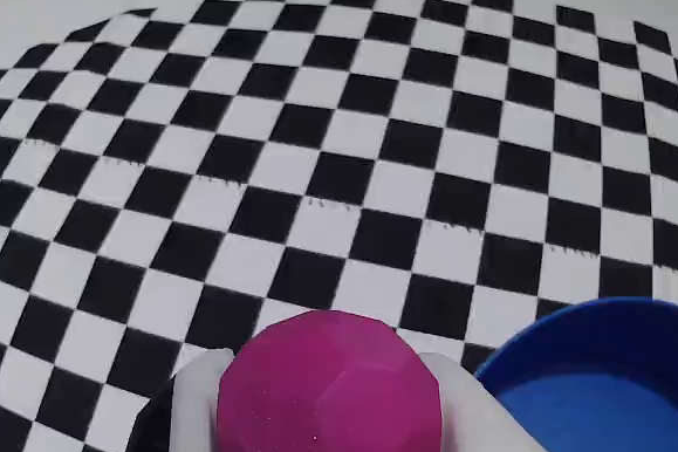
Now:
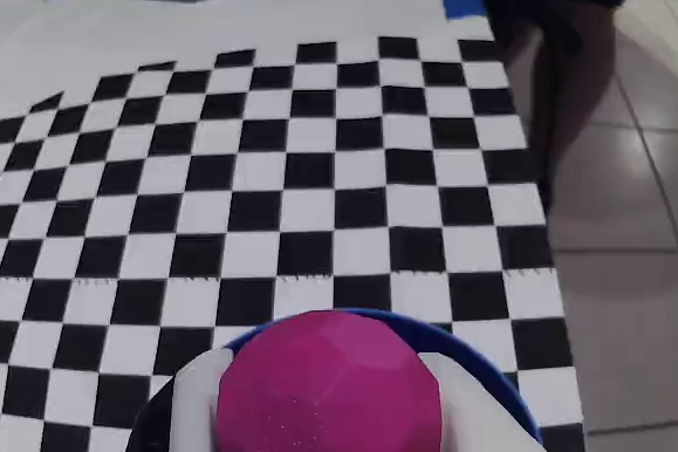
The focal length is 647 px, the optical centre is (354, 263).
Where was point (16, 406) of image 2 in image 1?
[209, 336]
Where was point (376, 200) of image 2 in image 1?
[640, 187]
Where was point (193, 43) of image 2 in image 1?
out of view
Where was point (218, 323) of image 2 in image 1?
[480, 282]
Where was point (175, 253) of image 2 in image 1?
[432, 192]
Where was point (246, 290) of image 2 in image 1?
[512, 252]
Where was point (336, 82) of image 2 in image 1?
[596, 53]
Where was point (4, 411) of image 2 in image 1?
[189, 339]
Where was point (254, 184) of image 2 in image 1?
[521, 138]
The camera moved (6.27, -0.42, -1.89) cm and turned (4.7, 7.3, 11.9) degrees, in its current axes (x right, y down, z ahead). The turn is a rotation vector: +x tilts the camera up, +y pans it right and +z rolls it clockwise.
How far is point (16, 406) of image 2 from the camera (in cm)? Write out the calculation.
Same point in image 1: (209, 336)
Lens distortion: too large to triangulate
Depth ≈ 19.6 cm
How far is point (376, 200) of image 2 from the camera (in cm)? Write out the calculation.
Same point in image 1: (640, 187)
Lens distortion: too large to triangulate
Depth ≈ 24.7 cm
